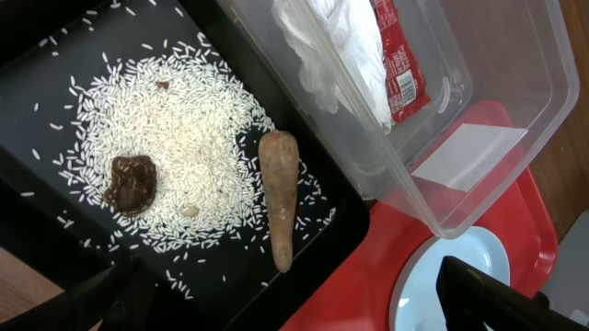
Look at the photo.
In terms of depth, which comes first from the camera: the red sauce packet at [400, 64] or the black tray at [55, 55]?
black tray

between point [360, 275] and point [466, 221] which is further from camera
point [360, 275]

what depth is point [48, 124] at
In cm, please. Digits only.
19.5

Can you tell how far the long brown scrap at [278, 197] is from the camera? In cm, please. Digits only.
23.9

how far away is point [494, 35] from the camera in this shot
In cm, please. Digits only.
26.9

Tell me whether point [231, 303] is closer to the camera than point [75, 281]. True or false?
false

the depth at point [16, 275]? In cm, please. Digits only.
19.8

If I drew a straight line from the black tray at [55, 55] to the red sauce packet at [400, 64], how long would it be? In cm, please. Digits only.
26.8

